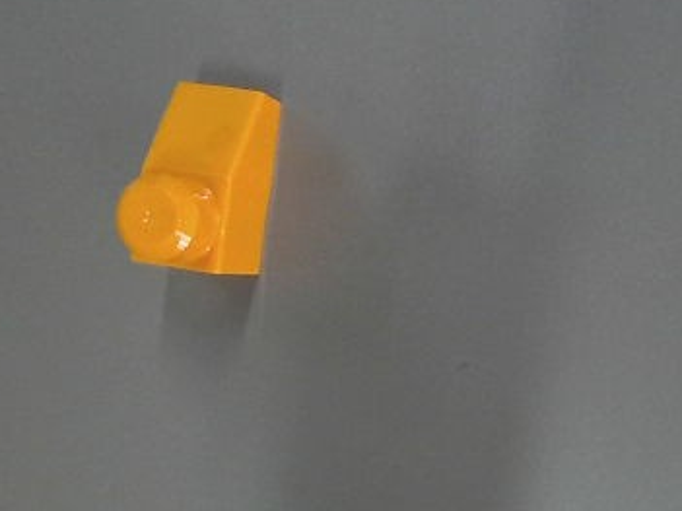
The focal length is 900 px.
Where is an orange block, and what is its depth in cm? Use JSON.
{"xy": [191, 212], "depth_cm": 27.8}
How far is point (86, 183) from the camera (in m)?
0.333
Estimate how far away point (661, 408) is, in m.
0.313
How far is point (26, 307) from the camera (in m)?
0.338
